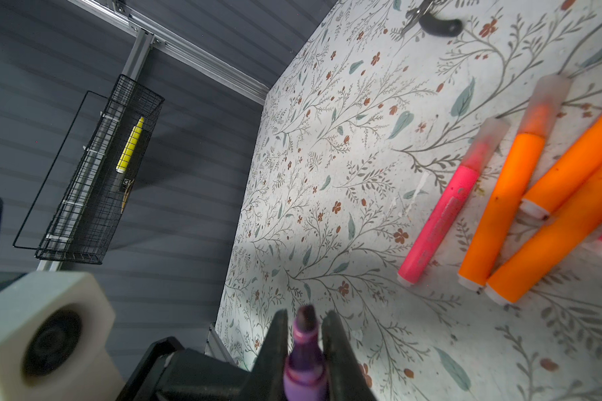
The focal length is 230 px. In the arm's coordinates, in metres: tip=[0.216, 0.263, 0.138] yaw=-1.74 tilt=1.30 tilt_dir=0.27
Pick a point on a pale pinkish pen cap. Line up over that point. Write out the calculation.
Pale pinkish pen cap: pixel (494, 128)
Spot straight below the gripper: (458, 335)
Gap right in the picture ≈ 0.075 m
Gap up in the picture ≈ 0.113 m
Picture right, in the arm's axes = (cos(yaw), sin(yaw)) = (cos(-1.74), sin(-1.74)) = (-0.168, -0.986)
Picture up, in the arm's axes = (-sin(yaw), cos(yaw)) = (0.986, -0.168)
Move = gap right × picture right + gap up × picture up = 0.075 × (-0.168, -0.986) + 0.113 × (0.986, -0.168) = (0.099, -0.093) m
New position = tip + move = (0.216, 0.263) + (0.099, -0.093) = (0.315, 0.170) m
Length of the move = √(0.099² + (-0.093)²) = 0.136 m
Lined up before the move (within 0.02 m)? 0.136 ≥ 0.02, so no
